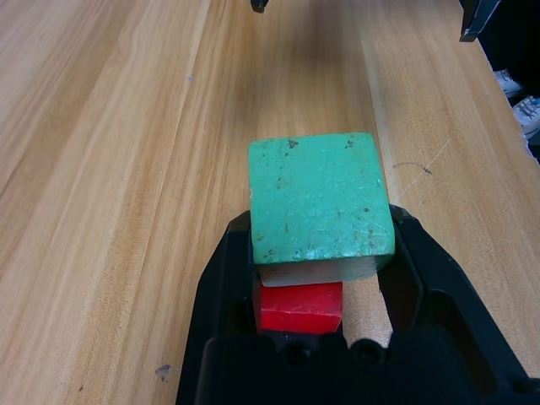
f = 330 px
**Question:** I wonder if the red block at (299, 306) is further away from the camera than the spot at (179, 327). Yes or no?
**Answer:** No

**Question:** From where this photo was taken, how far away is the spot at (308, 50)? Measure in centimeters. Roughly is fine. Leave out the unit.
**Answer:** 27

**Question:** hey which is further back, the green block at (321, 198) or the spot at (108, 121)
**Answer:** spot at (108, 121)

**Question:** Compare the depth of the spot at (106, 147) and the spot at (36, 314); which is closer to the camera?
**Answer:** spot at (36, 314)

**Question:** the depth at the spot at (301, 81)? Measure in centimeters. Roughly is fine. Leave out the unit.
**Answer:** 25

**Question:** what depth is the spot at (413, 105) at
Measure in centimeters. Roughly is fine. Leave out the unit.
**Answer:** 23

